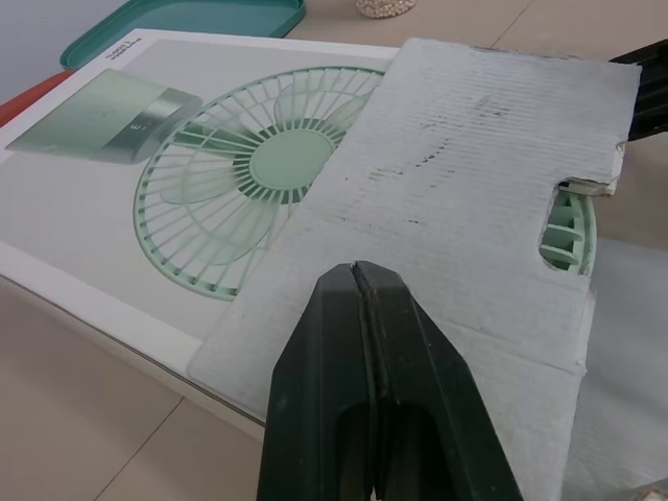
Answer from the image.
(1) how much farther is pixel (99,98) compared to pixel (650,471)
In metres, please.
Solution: 0.05 metres
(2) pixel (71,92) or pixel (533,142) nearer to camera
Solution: Pixel (533,142)
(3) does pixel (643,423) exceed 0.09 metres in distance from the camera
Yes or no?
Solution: Yes
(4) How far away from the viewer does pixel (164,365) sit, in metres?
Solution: 0.10 metres
